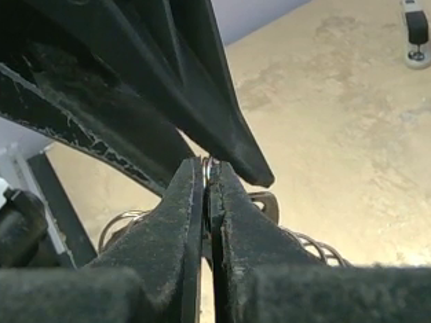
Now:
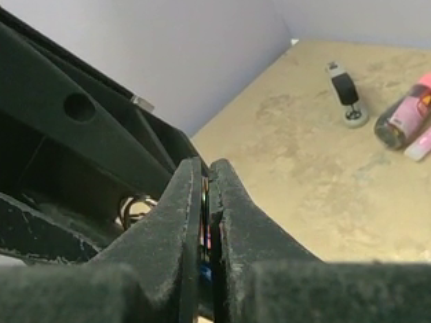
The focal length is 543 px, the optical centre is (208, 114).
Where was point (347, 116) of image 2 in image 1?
[410, 55]
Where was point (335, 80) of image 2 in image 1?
[408, 15]
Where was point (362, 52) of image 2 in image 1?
out of view
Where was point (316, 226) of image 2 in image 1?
[351, 154]
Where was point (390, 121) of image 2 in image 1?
out of view
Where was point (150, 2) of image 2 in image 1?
out of view
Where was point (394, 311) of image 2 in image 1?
on the gripper
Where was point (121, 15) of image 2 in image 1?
out of view
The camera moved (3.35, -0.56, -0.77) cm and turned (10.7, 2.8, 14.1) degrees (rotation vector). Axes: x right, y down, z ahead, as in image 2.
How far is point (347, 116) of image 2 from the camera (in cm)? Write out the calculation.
In image 1: (410, 55)
Lens distortion: small
With the camera's turn undone = (410, 55) rotated by (-10.7, -2.8, -14.1) degrees = (371, 113)
Parallax in x = 371 - 347 = 24 px
Pixels from centre = 371 - 208 = 163 px
Depth = (focal length * move right - pixels from centre * move ahead) / parallax = (543 * 3.35 - 163 * (-0.77)) / 24 = (1819.05 - (-125.51)) / 24 = 1944.56 / 24 = 81.0 cm
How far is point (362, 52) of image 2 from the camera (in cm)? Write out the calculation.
In image 1: out of view, so can't triangulate
Depth: about 95.5 cm
